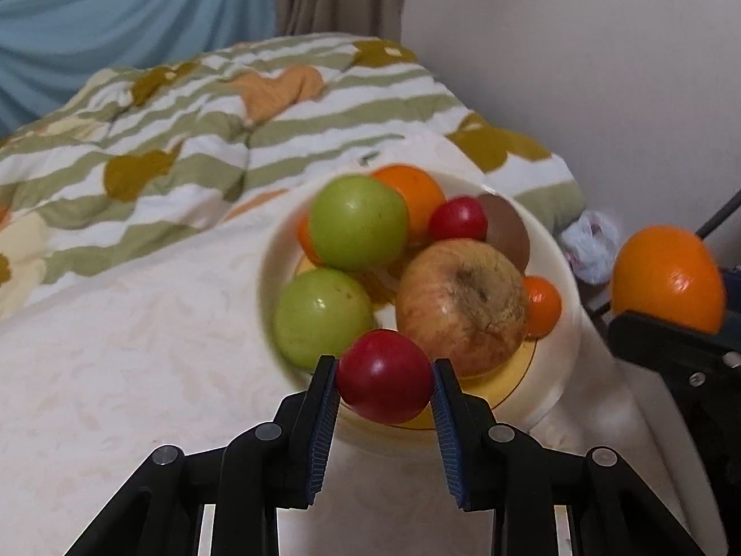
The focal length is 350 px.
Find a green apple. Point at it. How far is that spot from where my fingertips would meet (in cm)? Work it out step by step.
Where the fingertips would meet: at (385, 369), depth ≈ 13.1 cm
Green apple: at (358, 218), depth ≈ 16.6 cm
Ahead = object depth - fingertip depth = 16.6 - 13.1 = 3.5 cm
Right of the fingertips ≈ -1.3 cm
Down from the fingertips ≈ -6.3 cm
Total distance = sqrt(ahead^2 + right^2 + down^2) = sqrt(3.5^2 + (-1.3)^2 + (-6.3)^2) = 7.3 cm
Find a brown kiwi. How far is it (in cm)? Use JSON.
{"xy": [506, 234], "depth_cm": 21.1}
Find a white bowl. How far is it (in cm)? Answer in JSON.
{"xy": [528, 400], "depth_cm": 17.1}
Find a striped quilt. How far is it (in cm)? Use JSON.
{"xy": [160, 154], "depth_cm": 54.2}
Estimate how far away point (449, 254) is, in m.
0.163
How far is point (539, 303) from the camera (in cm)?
19.0
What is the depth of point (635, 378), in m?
0.186
